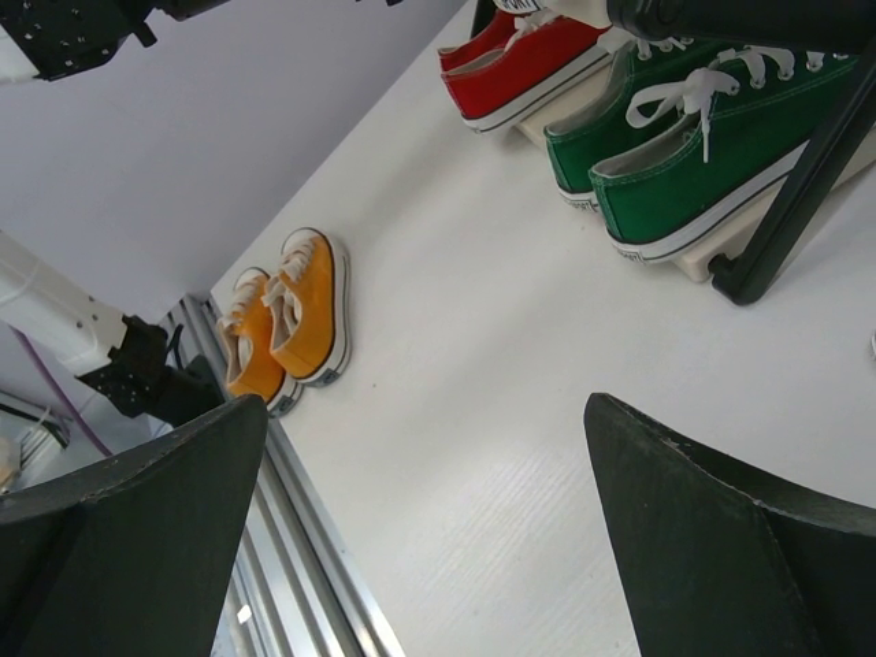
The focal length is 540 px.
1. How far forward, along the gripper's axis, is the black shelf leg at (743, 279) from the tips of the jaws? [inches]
6.3 inches
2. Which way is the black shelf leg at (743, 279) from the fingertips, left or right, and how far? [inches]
right by 7.8 inches
